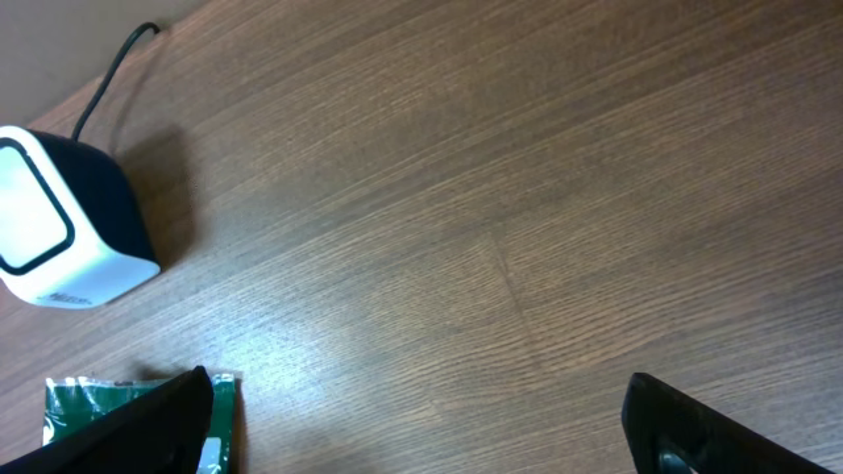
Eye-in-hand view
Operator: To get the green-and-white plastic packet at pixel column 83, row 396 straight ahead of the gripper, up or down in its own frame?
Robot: It's down in the gripper's frame.
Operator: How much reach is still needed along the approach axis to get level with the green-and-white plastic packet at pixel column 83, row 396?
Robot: 18.6 centimeters along the approach axis.
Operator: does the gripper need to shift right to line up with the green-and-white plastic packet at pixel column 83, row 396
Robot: no
